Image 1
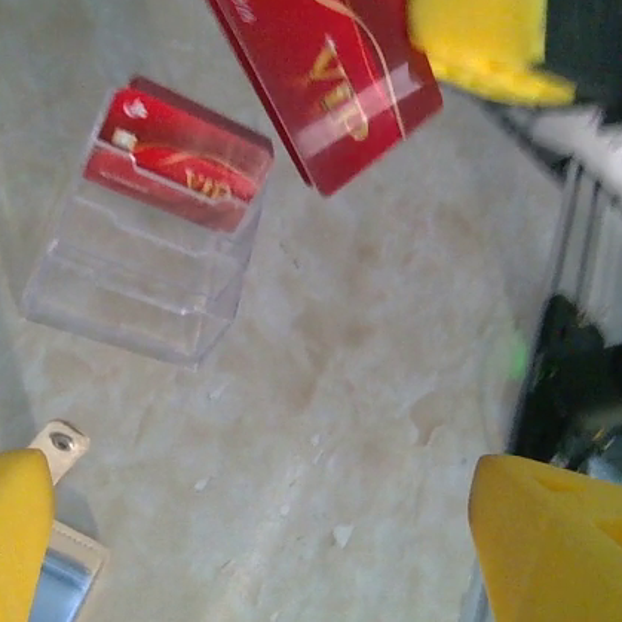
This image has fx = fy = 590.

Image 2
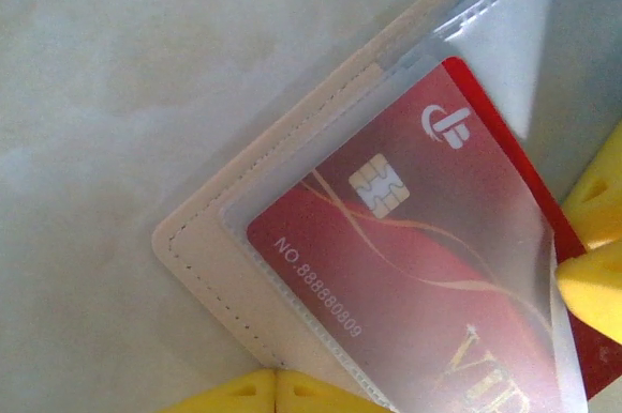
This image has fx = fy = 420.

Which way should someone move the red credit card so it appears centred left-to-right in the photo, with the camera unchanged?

left

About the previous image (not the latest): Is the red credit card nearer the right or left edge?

left

